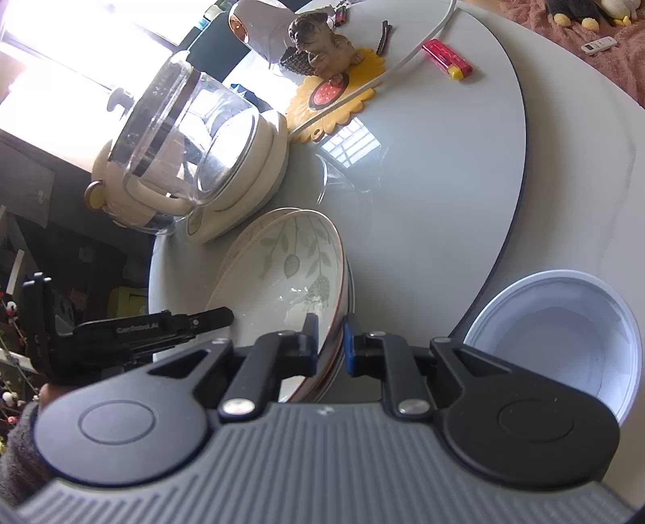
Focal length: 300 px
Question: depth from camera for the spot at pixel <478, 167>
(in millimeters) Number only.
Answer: 213

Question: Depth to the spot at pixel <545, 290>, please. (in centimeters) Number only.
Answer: 14.9

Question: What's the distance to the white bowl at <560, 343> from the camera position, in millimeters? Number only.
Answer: 150

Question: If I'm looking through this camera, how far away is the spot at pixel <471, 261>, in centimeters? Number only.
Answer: 19.7

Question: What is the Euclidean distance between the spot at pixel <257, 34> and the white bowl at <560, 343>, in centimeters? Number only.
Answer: 63.5

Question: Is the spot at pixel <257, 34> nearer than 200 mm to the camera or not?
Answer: No.

